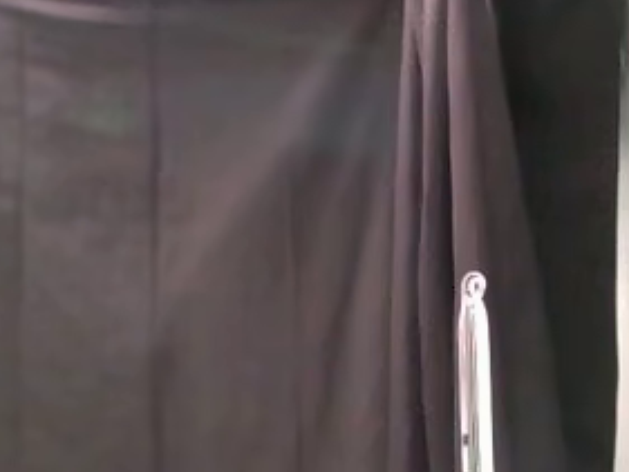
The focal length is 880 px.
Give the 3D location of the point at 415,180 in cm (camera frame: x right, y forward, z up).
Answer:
(13.4, 115.8, 7.3)

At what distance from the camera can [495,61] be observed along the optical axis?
3.517 feet

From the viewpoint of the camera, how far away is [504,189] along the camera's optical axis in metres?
1.012

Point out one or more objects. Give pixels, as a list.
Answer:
- thermometer [471,457]

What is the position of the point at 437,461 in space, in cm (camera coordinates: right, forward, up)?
(14.0, 98.4, -25.8)

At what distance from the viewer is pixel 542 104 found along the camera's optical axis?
50.90 inches

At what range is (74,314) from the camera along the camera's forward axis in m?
1.274

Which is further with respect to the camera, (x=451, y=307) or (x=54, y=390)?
(x=54, y=390)

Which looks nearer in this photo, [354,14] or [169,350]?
[169,350]

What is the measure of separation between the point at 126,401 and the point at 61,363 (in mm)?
106

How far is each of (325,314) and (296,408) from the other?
0.137 m

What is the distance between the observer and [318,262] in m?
1.267

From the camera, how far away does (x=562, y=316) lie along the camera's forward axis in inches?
47.10

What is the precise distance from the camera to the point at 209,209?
1.299 metres

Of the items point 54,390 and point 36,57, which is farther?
point 36,57

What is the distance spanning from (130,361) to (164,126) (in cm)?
34.8

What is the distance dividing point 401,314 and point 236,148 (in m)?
0.380

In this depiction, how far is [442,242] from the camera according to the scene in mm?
1049
